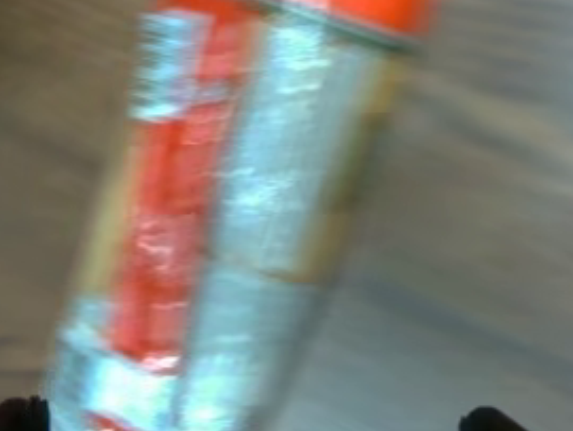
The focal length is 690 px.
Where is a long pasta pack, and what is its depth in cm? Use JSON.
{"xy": [281, 26], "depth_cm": 20.4}
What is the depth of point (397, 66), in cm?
21.7
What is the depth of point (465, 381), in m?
0.235
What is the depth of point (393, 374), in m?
0.243
